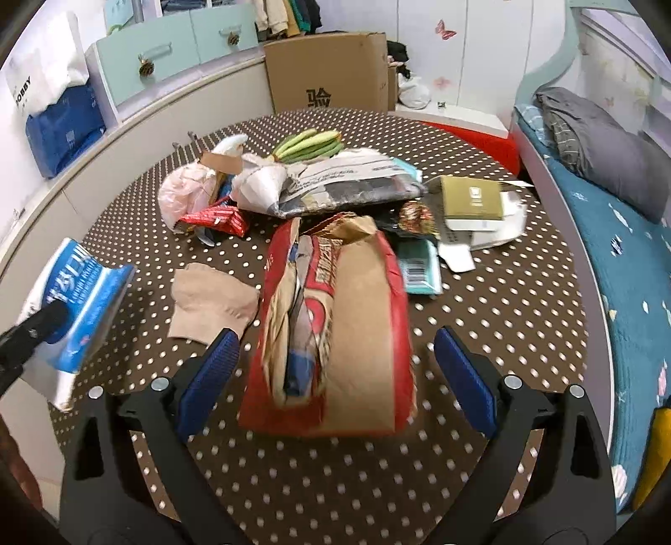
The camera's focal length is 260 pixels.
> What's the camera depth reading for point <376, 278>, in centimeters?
approximately 11.5 centimeters
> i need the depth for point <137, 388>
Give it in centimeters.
approximately 11.6 centimeters
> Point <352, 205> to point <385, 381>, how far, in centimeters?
approximately 10.3 centimeters
